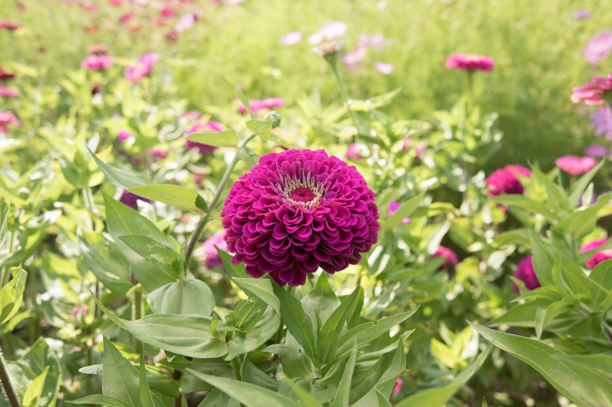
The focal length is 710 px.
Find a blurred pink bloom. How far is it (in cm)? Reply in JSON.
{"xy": [469, 62], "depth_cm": 97.4}
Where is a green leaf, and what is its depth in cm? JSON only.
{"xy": [173, 333], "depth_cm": 44.3}
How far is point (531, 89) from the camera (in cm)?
131.8
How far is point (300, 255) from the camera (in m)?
0.43
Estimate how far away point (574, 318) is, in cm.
56.1
